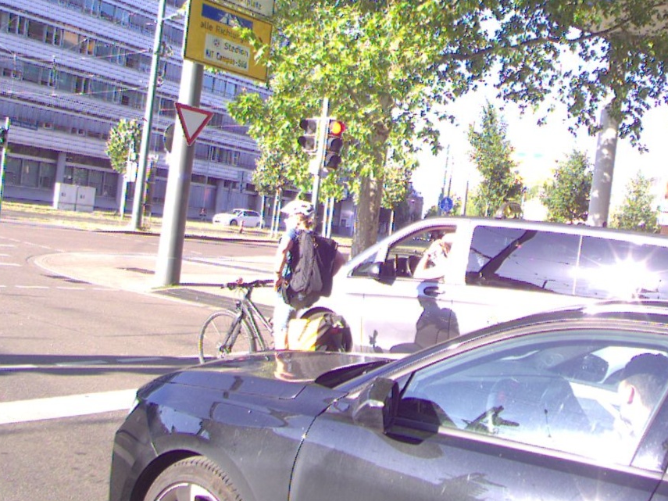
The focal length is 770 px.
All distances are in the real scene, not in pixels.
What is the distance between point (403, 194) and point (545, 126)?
32.6 metres

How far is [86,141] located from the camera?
68.2 meters

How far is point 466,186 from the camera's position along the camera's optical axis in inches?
2186

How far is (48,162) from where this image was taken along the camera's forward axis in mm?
67071

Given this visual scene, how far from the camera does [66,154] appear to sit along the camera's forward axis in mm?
68343

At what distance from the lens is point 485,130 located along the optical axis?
3766 centimetres

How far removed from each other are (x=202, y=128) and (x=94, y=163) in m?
58.6

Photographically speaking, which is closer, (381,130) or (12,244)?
(381,130)

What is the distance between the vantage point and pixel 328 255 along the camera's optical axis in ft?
20.8

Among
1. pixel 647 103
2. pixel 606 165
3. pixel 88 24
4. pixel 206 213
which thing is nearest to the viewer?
pixel 647 103

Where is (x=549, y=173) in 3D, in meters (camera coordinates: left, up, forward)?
(-13.73, 4.68, 47.57)

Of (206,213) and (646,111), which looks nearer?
(646,111)

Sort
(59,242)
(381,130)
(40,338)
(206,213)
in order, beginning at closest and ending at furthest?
(40,338) < (381,130) < (59,242) < (206,213)

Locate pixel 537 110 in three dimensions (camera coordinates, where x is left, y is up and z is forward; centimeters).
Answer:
(-473, 312, 1742)

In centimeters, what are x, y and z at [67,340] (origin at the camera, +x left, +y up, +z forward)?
(287, -94, 883)

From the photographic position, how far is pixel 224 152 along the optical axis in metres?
81.4

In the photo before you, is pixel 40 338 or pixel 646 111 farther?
pixel 646 111

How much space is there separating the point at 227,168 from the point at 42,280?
67280 mm

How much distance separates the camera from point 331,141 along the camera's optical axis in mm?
12978

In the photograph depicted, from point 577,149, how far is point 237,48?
33.2m

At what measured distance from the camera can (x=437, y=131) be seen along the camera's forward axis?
1574 cm

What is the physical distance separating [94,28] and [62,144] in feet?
32.6

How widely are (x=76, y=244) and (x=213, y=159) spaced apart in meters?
55.9
